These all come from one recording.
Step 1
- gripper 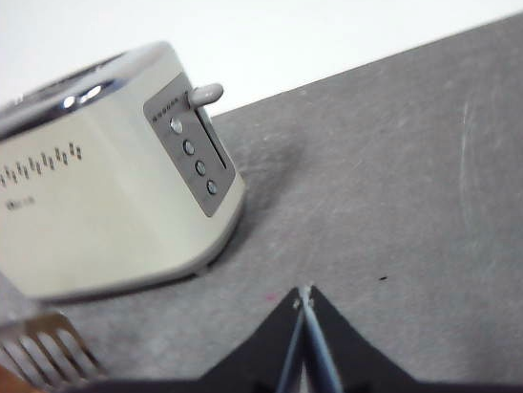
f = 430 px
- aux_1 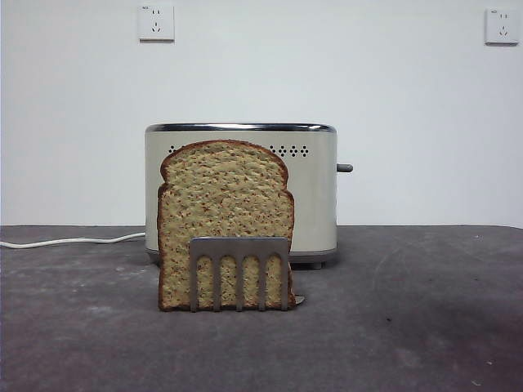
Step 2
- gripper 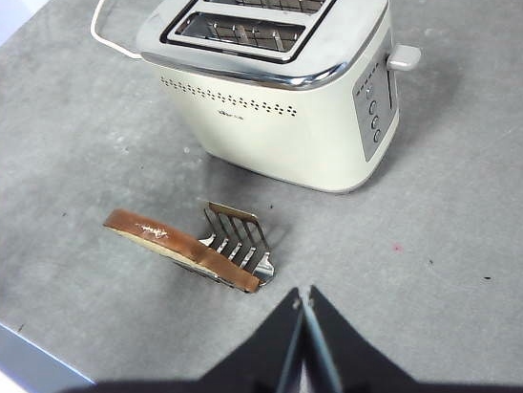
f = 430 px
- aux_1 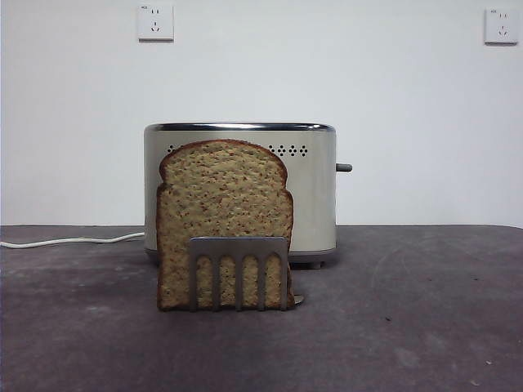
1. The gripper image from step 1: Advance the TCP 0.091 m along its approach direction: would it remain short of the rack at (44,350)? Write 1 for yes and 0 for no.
1
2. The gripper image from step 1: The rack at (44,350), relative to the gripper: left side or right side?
left
